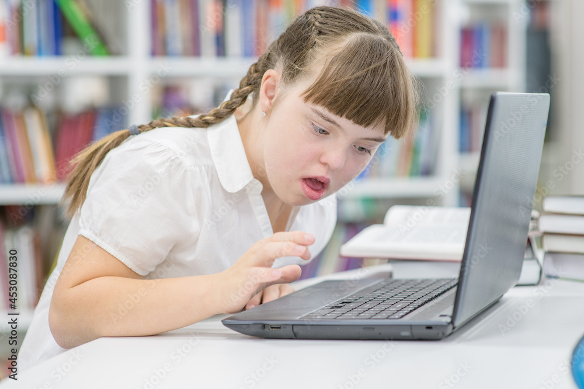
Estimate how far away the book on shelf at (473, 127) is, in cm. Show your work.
Endpoints: (475, 104), (472, 152)
Actual size ≈ 16.1 cm
Apparent size = √((475 - 472)² + (152 - 104)²) = 48 px
Focal length ≈ 1470 px
Distance = focal length × actual size / apparent size = 1470 × 16.1 / 48 = 493.1 cm
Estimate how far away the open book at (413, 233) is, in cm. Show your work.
Endpoints: (341, 246), (464, 250)
Actual size ≈ 18.0 cm
Apparent size = √((464 - 341)² + (250 - 246)²) = 123 px
Distance = focal length × actual size / apparent size = 1470 × 18.0 / 123 = 215.1 cm
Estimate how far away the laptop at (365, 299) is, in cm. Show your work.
Endpoints: (254, 336), (546, 94)
Actual size ≈ 43.1 cm
Apparent size = √((546 - 254)² + (336 - 94)²) = 379 px
Distance = focal length × actual size / apparent size = 1470 × 43.1 / 379 = 167.2 cm
